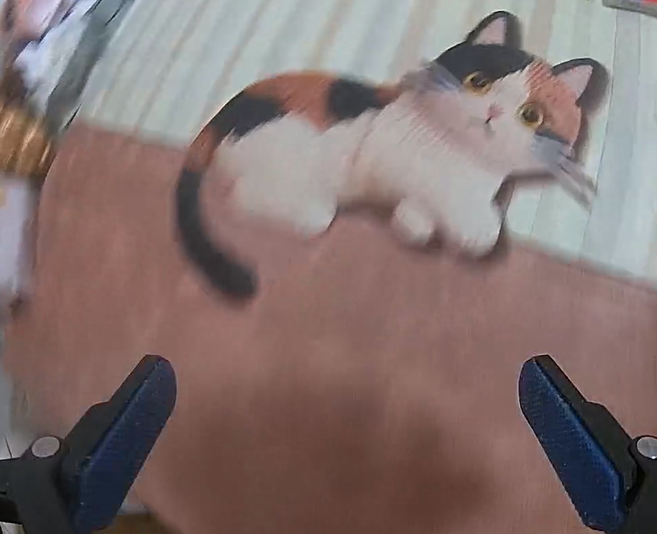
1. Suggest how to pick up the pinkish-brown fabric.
Pinch an edge and lift gently.
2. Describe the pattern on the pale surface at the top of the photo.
It has pale stripes running along it.
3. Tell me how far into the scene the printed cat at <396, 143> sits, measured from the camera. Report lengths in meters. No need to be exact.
The printed cat at <396, 143> sits about 0.24 metres away.
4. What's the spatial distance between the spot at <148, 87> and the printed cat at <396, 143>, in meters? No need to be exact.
Best guess: 0.26 metres.
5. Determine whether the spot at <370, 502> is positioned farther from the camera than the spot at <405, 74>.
No
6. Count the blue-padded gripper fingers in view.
Two fingers.
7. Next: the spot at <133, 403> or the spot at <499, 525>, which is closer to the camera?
Looks like the spot at <133, 403>.
